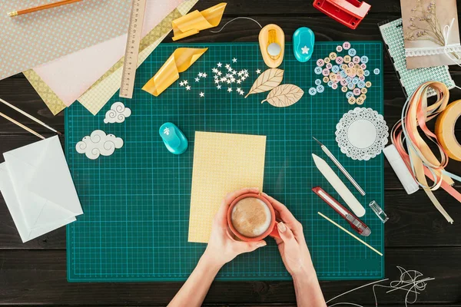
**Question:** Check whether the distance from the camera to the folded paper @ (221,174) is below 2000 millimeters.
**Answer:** yes

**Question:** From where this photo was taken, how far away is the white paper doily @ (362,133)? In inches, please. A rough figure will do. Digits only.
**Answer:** 31

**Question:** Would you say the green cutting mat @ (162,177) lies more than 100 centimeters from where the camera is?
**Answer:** no

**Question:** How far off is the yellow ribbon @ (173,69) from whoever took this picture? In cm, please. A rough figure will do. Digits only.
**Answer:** 77

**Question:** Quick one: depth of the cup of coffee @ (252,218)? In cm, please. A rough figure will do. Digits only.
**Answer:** 69

